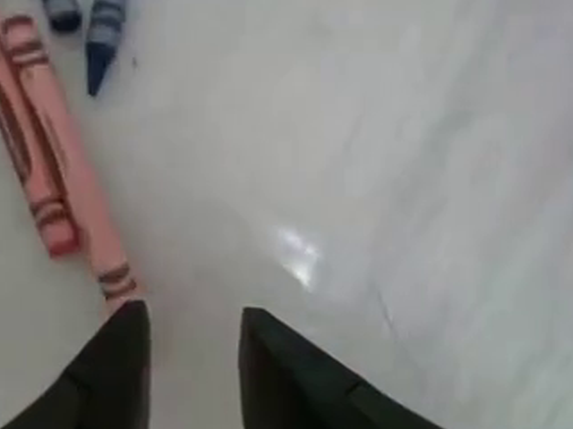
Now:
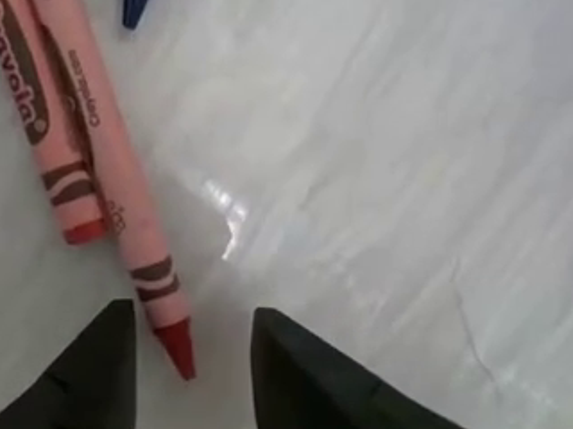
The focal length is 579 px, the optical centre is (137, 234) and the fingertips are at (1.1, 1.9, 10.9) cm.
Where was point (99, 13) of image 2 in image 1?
[72, 86]
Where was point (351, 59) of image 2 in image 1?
[272, 108]
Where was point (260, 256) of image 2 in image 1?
[201, 260]
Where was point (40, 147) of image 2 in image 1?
[27, 187]
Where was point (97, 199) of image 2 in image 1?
[70, 222]
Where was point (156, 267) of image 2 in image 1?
[116, 272]
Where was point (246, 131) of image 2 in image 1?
[190, 167]
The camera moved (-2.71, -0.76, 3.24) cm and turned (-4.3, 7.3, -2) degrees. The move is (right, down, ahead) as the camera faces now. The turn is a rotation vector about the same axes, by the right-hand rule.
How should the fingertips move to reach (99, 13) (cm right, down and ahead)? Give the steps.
Same point in image 1: (72, 86)
Lens distortion: small
With the camera's turn undone = (72, 86) rotated by (4.3, -7.3, 2) degrees = (0, 31)
Shift in x = 0 − 99 = -99 px
Pixels from centre = 0 − 137 = -137 px
Depth = (focal length × move right − pixels from centre × move ahead) / shift = (579 × (-2.71) − (-137) × 3.24) / (-99) = (-1569.09 − (-443.88)) / (-99) = -1125.21 / (-99) = 11.4 cm
Right of the camera = (x − centre x) × depth / focal length = (99 − 137) × 11.4 / 579 = -0.7 cm
Down from the camera = (y − centre y) × depth / focal length = (13 − 234) × 11.4 / 579 = -4.4 cm
Offset = (right, down, depth) − fingertips = (-0.7, -4.4, 11.4) − (1.1, 1.9, 10.9) = (-1.8, -6.3, 0.5) cm
Would the fingertips close on that exact spot? no
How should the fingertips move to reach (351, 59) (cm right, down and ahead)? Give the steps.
Same point in image 1: (272, 108)
Lens distortion: small
With the camera's turn undone = (272, 108) rotated by (4.3, -7.3, 2) degrees = (203, 68)
Shift in x = 203 − 351 = -148 px
Pixels from centre = 203 − 137 = 66 px
Depth = (focal length × move right − pixels from centre × move ahead) / shift = (579 × (-2.71) − 66 × 3.24) / (-148) = (-1569.09 − 213.84) / (-148) = -1782.93 / (-148) = 12.0 cm
Right of the camera = (x − centre x) × depth / focal length = (351 − 137) × 12.0 / 579 = 4.4 cm
Down from the camera = (y − centre y) × depth / focal length = (59 − 234) × 12.0 / 579 = -3.6 cm
Offset = (right, down, depth) − fingertips = (4.4, -3.6, 12.0) − (1.1, 1.9, 10.9) = (3.3, -5.5, 1.1) cm
Would the fingertips close on that exact spot? no
